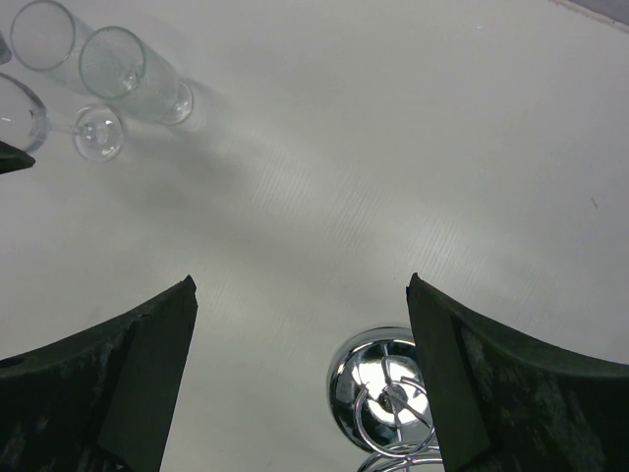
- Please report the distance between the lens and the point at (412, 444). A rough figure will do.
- I'd estimate 43 cm.
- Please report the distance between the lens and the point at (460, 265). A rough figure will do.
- I'd estimate 43 cm.
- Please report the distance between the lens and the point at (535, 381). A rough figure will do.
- I'd estimate 6 cm.
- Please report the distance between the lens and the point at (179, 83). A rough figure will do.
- I'd estimate 44 cm.
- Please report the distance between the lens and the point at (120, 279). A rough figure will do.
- I'd estimate 48 cm.
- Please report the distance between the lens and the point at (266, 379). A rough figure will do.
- I'd estimate 46 cm.
